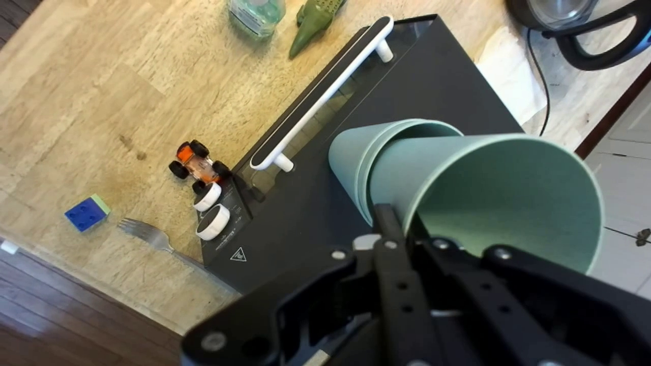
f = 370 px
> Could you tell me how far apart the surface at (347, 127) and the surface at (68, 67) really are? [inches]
14.9 in.
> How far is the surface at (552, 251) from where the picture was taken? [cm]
16.2 cm.
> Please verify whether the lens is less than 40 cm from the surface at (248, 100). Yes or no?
No.
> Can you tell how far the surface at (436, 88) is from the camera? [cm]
40.0 cm.
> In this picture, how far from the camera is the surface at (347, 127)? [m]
0.383 m.
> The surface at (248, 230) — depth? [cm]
37.9 cm.
